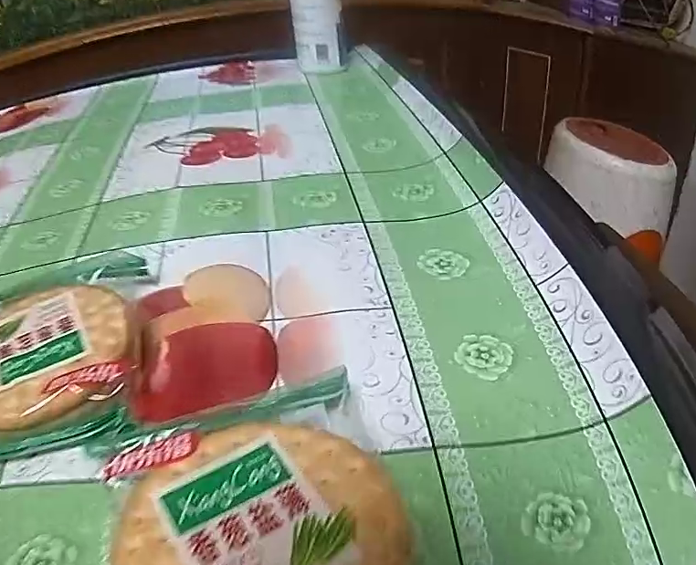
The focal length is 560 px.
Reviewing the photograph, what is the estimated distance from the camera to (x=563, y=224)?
23.5 cm

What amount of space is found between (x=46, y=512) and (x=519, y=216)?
220mm

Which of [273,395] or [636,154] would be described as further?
[636,154]

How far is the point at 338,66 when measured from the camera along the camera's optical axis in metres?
0.491

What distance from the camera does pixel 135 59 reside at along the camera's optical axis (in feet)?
3.558

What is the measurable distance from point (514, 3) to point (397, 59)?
1000 mm

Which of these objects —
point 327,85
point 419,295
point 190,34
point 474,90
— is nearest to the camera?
point 419,295

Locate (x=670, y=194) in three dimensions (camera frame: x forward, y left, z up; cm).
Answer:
(99.8, -65.0, 21.7)

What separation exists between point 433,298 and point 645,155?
0.993 m

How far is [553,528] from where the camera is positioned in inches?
5.46

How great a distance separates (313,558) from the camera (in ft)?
0.372

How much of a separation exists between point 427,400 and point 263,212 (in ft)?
0.465

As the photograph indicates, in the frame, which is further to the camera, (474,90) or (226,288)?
(474,90)

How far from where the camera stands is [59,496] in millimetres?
142

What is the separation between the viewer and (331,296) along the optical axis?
0.221 meters

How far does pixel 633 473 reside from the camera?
148 millimetres

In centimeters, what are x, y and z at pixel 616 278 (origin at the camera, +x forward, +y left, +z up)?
(21.3, -11.0, 0.8)

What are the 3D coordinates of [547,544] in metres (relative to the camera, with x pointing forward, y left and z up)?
(0.135, -0.057, -0.067)

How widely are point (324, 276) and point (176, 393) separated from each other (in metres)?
0.082

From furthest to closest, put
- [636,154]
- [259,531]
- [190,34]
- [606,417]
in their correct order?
[190,34]
[636,154]
[606,417]
[259,531]

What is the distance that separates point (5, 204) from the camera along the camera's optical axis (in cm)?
31.4

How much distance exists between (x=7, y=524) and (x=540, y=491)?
0.523 ft

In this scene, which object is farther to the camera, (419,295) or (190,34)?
(190,34)
